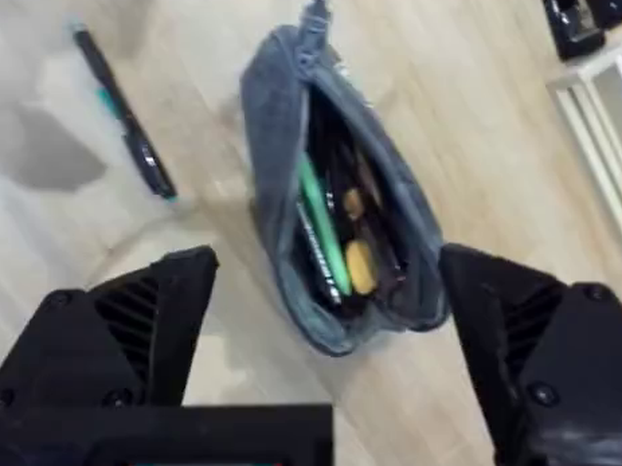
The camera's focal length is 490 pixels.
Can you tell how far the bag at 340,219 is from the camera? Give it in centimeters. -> 36.5
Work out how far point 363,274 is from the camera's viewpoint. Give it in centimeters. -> 37.1
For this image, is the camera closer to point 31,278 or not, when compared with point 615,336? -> No
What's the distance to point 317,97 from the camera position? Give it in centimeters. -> 30.8
